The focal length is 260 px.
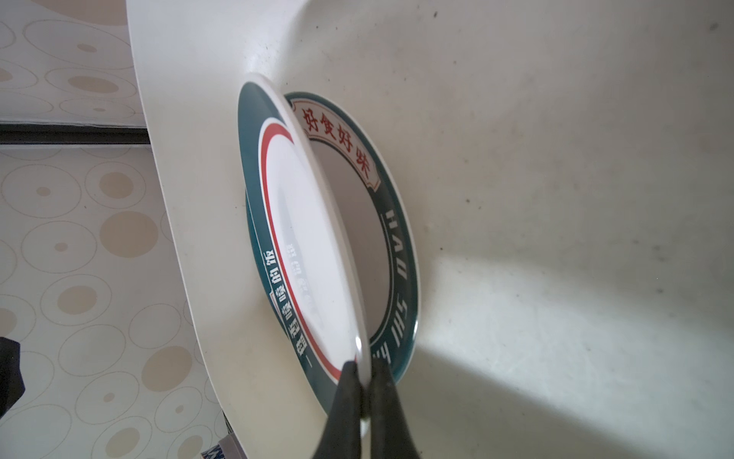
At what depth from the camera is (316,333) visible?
0.17 meters

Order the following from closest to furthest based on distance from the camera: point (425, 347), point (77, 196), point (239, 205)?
point (425, 347), point (239, 205), point (77, 196)

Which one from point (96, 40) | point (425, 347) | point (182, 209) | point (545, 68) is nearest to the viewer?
point (545, 68)

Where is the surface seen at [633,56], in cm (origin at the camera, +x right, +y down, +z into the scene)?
(6.5, -3.9, 6.3)

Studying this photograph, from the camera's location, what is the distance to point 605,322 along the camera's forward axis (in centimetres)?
7.9

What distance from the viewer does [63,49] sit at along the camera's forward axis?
337 mm

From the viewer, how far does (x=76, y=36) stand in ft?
1.05

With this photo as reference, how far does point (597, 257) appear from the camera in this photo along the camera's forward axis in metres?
0.08

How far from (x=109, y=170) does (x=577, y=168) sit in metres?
0.86

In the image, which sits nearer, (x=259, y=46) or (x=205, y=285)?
(x=259, y=46)

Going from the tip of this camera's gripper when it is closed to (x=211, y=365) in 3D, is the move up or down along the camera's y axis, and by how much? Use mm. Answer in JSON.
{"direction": "down", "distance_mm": 57}

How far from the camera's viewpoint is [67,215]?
55.8 centimetres

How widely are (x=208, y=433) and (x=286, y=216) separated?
88.7 centimetres

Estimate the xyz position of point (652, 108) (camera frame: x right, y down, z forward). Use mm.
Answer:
(69, -27, 62)

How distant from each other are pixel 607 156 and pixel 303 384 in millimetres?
227

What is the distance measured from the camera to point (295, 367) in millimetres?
216

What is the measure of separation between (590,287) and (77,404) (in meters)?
0.93

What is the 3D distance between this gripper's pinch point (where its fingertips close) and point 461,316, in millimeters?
50

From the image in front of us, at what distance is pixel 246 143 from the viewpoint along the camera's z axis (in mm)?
167

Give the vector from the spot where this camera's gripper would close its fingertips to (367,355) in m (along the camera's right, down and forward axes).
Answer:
(0.001, -0.011, -0.009)

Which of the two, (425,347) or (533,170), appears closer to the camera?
(533,170)

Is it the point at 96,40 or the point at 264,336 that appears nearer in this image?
the point at 264,336

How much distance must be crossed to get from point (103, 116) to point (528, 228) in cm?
77.9

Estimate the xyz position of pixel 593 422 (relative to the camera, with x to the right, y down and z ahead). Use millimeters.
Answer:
(76, 61, 86)

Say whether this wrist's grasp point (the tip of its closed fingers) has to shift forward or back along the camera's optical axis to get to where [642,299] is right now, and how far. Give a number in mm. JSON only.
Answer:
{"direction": "back", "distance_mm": 22}

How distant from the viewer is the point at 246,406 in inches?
7.76

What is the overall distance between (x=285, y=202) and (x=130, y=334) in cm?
74.4
